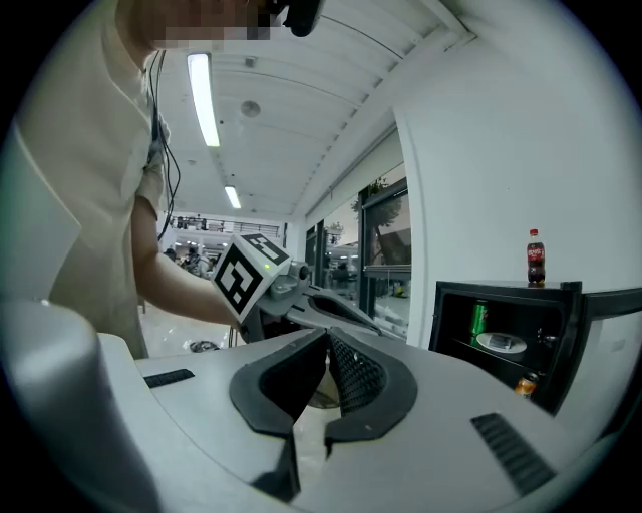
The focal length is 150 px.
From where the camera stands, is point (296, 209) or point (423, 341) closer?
point (423, 341)

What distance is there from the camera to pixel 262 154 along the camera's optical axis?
2.055 m

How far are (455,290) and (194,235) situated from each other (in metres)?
4.959

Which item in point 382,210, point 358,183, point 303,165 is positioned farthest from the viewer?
point 303,165

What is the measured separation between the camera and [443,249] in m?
0.684

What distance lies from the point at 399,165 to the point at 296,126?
4.639 ft

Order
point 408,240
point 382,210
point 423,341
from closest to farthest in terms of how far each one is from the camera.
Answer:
point 423,341 < point 408,240 < point 382,210

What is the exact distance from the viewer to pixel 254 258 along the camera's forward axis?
0.423ft

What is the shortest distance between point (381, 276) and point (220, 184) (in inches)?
132.19

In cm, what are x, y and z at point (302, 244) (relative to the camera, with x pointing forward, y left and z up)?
(375.0, 62.8, 26.2)

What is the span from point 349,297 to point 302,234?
224.6 cm

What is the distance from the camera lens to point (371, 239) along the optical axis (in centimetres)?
169.3

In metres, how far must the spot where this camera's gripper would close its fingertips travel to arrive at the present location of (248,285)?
0.075

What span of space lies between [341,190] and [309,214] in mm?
1525

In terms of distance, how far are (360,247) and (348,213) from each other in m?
0.659

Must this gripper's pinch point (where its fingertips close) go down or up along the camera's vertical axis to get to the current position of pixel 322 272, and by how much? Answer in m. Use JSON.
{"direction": "down", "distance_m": 0.274}

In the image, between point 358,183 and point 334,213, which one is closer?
point 358,183

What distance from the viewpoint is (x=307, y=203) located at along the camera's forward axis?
3.355 metres

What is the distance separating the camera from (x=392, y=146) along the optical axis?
4.275 feet

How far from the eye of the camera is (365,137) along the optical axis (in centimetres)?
147.7

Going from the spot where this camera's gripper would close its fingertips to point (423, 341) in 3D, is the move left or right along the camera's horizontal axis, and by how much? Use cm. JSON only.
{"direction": "right", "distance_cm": 55.7}

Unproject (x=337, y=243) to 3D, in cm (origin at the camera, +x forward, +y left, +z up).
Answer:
(247.5, -16.4, 18.9)

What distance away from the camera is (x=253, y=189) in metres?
3.034

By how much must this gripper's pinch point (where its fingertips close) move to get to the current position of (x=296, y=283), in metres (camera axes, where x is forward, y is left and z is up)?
(0.063, 0.029, 0.021)

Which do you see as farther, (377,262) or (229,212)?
(229,212)

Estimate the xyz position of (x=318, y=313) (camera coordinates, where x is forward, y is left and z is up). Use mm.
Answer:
(146, 9, -58)

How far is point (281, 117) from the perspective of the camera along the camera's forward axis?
1443mm
